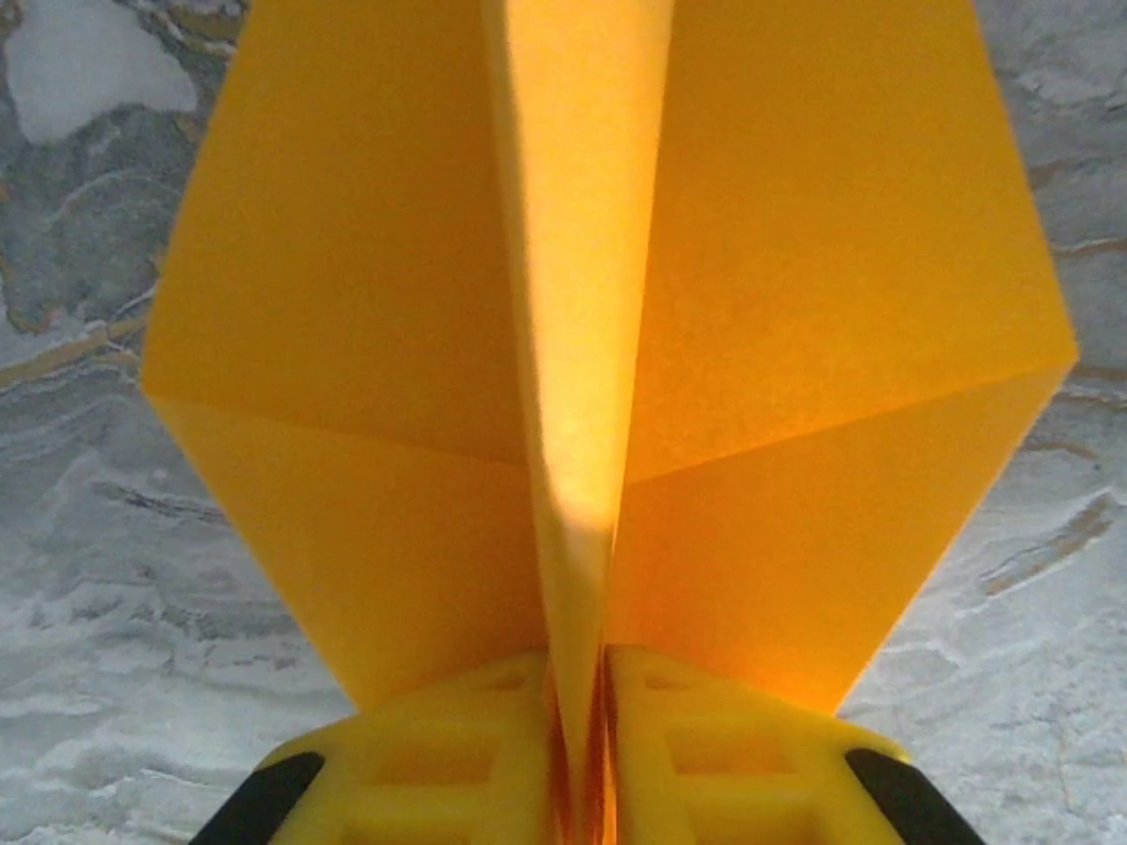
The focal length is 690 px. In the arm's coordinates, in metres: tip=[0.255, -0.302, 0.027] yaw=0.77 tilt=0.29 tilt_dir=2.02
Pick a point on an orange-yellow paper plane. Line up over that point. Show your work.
Orange-yellow paper plane: pixel (353, 317)
Going straight down, the gripper lands at: (581, 683)
Gap right in the image ≈ -0.025 m
Gap up in the image ≈ 0.049 m
Image right, in the arm's axes = (cos(yaw), sin(yaw)) = (cos(0.77), sin(0.77)) = (0.718, 0.696)
Image up, in the arm's axes = (-sin(yaw), cos(yaw)) = (-0.696, 0.718)
Move = gap right × image right + gap up × image up = -0.025 × (0.718, 0.696) + 0.049 × (-0.696, 0.718) = (-0.052, 0.018) m
Goal = tip + move = (0.255, -0.302) + (-0.052, 0.018) = (0.203, -0.284) m
Distance to move = √((-0.052)² + 0.018²) = 0.055 m
Lined up to begin with (within 0.02 m)? 0.055 ≥ 0.02, so no
